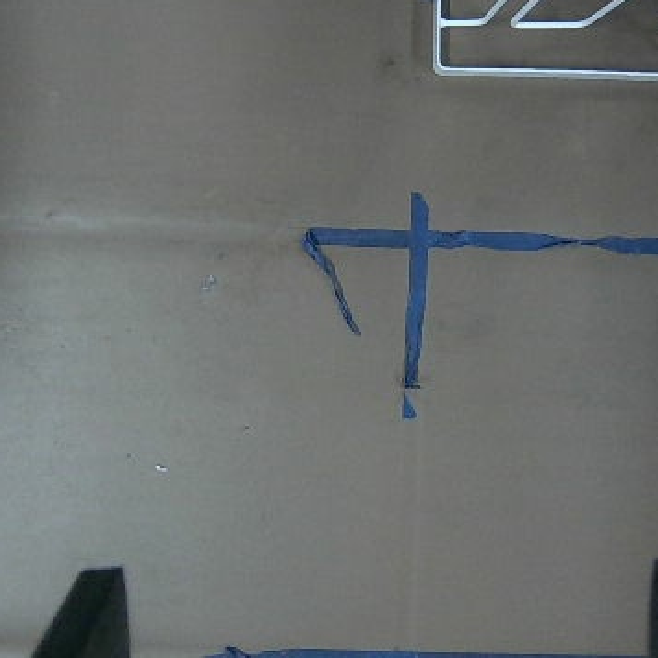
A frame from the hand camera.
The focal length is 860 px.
Question: What's the distance between the gripper's fingertips and the rack seen at column 640, row 70? (Unit: m) Roughly is fine. Answer in JSON.
Answer: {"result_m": 0.40}

